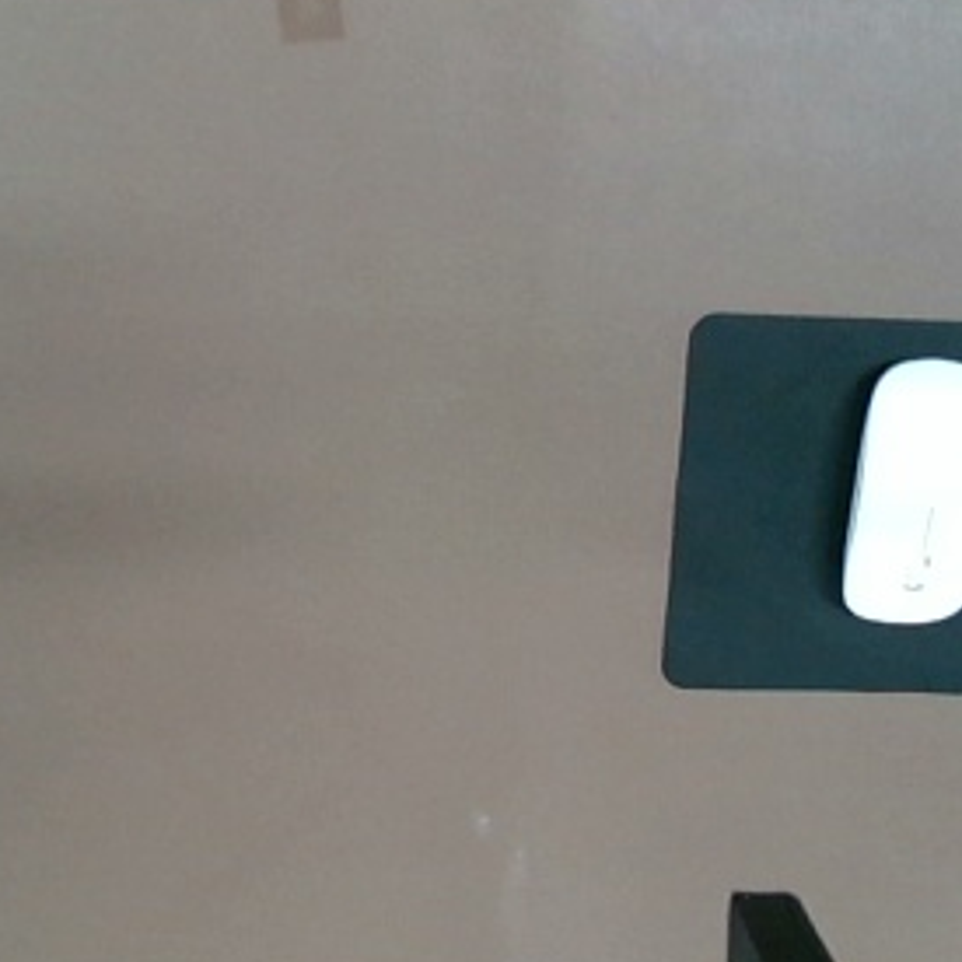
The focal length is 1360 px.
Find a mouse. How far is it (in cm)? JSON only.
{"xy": [935, 439], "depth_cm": 54.6}
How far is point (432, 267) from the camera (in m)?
0.535
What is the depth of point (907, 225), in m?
0.538
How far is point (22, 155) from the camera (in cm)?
52.0
